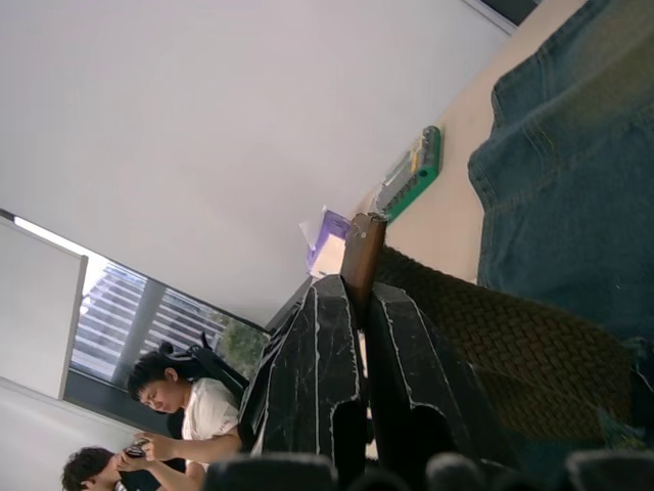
Tell me the distance between the camera and the surface at [516, 97]. (Unit: cm)
42.7 cm
Which has the larger distance to the camera, the surface at [316, 250] or the surface at [592, 232]?
the surface at [316, 250]
distance camera the surface at [474, 17]
(Unit: cm)
70.1 cm
Ranking the surface at [404, 174] and the surface at [610, 33] by distance from the camera, which comes out farther?
the surface at [404, 174]
